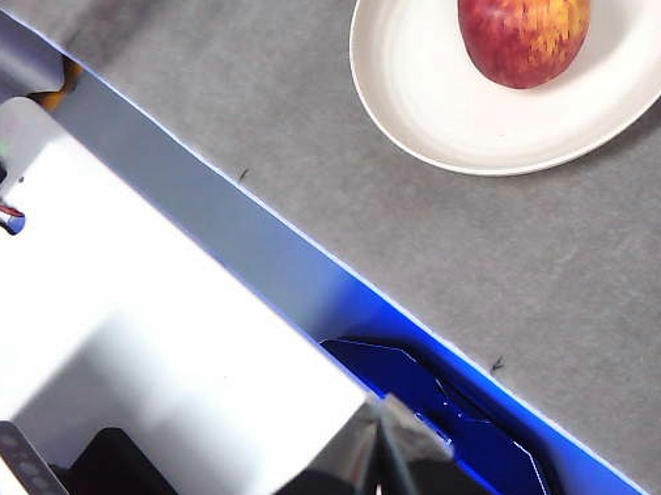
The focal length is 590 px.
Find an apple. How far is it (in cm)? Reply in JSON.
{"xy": [524, 32], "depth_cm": 30.1}
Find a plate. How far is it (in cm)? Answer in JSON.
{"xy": [436, 94], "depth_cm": 37.4}
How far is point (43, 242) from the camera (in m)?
0.452
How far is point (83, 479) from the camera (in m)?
0.398
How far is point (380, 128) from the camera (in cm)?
38.4
